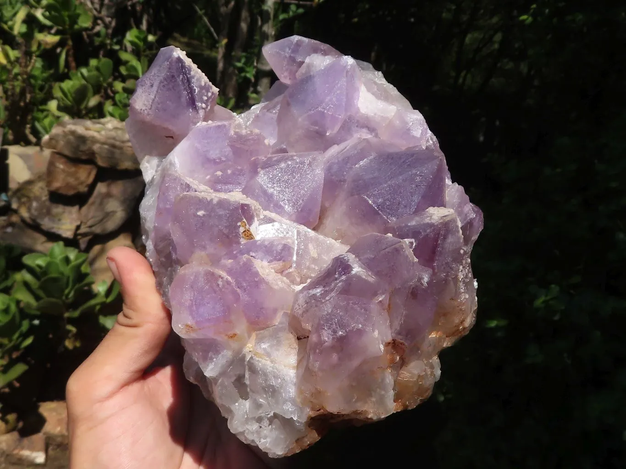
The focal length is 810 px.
Given 4 m, is the rough rock seen at (94, 142) nearer the camera than that? Answer yes or no.
Yes.

Need depth of the point at (406, 223) from the camera. Round it. Answer in a sentence.
The point at (406, 223) has a depth from the camera of 1.1 m.

Estimate how far from the lens the green leaf seen at (87, 306) is. Round it. Answer in a sentence.
The green leaf seen at (87, 306) lies at roughly 1.8 m from the camera.

